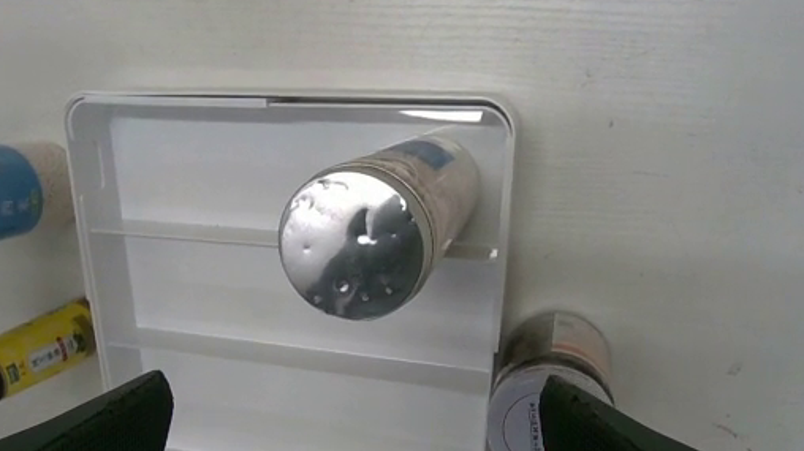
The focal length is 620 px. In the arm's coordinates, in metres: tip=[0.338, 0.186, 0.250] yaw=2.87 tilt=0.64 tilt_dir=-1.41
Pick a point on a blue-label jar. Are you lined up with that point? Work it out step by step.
Blue-label jar: at (356, 246)
Going straight down, the gripper lands at: (488, 229)
Error right in the image ≈ -0.029 m
Error up in the image ≈ 0.017 m, ignoring height (the point only appears below the landing spot because of the viewpoint)
Image right, in the arm's axes = (cos(yaw), sin(yaw)) = (cos(2.87), sin(2.87)) = (-0.963, 0.268)
Image up, in the arm's axes = (-sin(yaw), cos(yaw)) = (-0.268, -0.963)
Move = error right * image right + error up * image up = -0.029 * (-0.963, 0.268) + 0.017 * (-0.268, -0.963) = (0.023, -0.024) m
Goal = tip + move = (0.338, 0.186) + (0.023, -0.024) = (0.361, 0.162) m
Length of the move = sqrt(0.023^2 + (-0.024)^2) = 0.033 m
Lined up (within 0.02 m)? 0.033 >= 0.02, so no
